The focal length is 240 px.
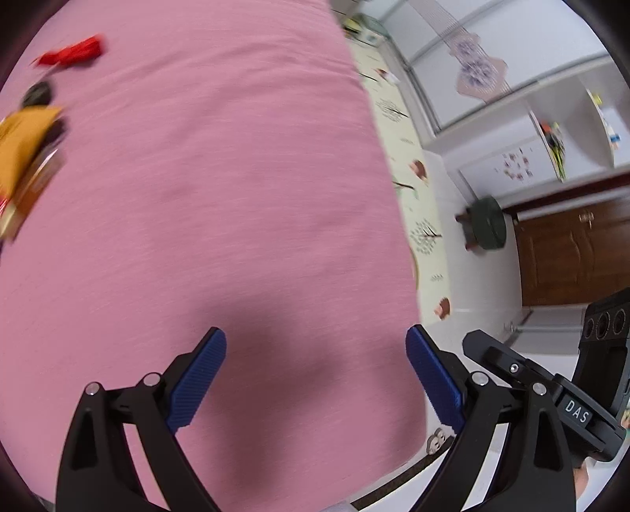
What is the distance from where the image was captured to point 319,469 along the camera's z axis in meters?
0.21

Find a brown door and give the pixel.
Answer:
[571,256]

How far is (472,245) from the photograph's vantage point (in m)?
1.28

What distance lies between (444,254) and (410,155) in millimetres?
561

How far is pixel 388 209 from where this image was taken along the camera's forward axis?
1.025 ft

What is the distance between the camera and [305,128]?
0.877ft

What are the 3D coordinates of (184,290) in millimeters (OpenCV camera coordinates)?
(-115, 24, 189)

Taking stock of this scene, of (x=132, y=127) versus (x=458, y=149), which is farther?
(x=458, y=149)

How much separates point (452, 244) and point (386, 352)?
47.09 inches

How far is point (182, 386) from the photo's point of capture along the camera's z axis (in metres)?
0.07

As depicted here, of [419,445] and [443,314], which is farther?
[443,314]

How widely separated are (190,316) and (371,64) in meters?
1.75

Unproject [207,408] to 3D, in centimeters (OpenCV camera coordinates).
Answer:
(-10.0, 13.4, 18.0)

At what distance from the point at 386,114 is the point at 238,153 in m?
1.24

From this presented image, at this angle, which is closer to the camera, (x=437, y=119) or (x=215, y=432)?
(x=215, y=432)

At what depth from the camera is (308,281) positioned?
0.24 m

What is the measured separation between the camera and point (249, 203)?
0.23 meters

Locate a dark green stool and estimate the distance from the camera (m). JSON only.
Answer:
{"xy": [486, 223], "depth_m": 1.091}

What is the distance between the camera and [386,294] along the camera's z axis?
287mm
